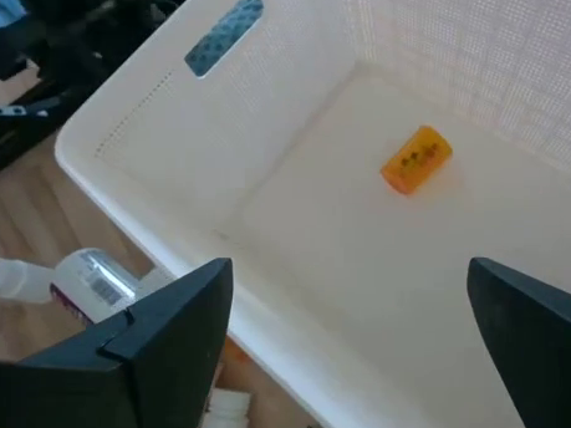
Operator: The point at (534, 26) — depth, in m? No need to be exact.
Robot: 0.28 m
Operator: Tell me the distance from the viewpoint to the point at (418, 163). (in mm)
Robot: 385 mm
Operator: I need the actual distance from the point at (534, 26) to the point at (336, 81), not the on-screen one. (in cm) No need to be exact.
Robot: 20 cm
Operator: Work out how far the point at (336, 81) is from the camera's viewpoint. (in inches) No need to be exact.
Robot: 17 in
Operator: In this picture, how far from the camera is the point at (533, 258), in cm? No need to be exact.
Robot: 34 cm
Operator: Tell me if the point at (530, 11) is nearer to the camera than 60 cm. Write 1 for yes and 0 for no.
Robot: 1
